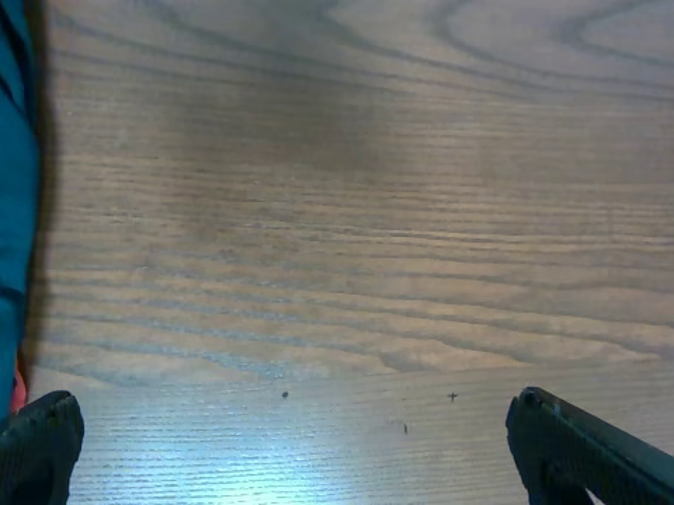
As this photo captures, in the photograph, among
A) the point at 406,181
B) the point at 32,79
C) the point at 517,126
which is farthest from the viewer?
the point at 517,126

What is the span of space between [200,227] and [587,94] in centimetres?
30.6

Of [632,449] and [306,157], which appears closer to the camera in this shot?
[632,449]

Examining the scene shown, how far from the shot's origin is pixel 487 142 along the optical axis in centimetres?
33.6

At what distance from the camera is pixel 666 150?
14.67 inches

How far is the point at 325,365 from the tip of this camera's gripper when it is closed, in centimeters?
19.8

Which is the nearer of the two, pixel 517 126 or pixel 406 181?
pixel 406 181

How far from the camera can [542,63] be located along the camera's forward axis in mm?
356

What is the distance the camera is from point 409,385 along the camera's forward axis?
0.301m

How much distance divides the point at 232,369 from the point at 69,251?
12.1cm

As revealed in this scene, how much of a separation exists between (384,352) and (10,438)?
0.247 meters

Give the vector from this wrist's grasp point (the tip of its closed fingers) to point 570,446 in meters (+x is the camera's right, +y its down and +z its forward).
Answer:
(0.048, -0.002, -0.017)

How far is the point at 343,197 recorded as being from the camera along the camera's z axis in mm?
305

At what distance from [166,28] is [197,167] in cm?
9.6

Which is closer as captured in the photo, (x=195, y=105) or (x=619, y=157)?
(x=195, y=105)

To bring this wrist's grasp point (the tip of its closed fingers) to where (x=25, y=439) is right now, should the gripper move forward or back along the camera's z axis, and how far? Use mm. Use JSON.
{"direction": "back", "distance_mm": 22}

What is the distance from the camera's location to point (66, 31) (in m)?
0.274

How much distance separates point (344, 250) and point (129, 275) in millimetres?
135

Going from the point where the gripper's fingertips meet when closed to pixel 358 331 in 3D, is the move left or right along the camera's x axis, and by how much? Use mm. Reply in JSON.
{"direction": "right", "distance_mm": 23}

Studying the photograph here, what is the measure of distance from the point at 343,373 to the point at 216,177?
14.9 cm

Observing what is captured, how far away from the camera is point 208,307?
0.904ft

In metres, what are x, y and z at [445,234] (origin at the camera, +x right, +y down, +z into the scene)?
(0.073, -0.012, 0.320)

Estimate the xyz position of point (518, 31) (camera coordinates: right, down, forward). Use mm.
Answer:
(136, -166, 354)

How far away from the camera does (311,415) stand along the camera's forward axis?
0.929 feet

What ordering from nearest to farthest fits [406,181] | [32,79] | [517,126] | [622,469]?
1. [622,469]
2. [32,79]
3. [406,181]
4. [517,126]

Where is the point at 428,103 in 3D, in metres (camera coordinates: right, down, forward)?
(0.064, -0.106, 0.329)

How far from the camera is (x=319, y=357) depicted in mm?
289
